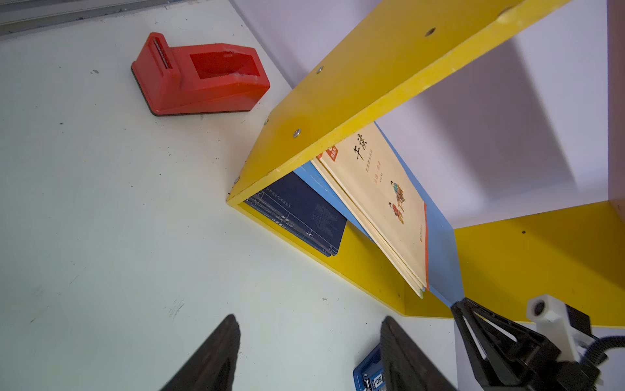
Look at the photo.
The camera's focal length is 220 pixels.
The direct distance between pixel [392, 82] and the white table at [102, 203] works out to 28.6 cm.
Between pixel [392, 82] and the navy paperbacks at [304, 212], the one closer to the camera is pixel [392, 82].
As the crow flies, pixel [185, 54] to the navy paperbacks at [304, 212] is 25.0 cm.
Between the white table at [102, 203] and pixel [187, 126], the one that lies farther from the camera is pixel [187, 126].
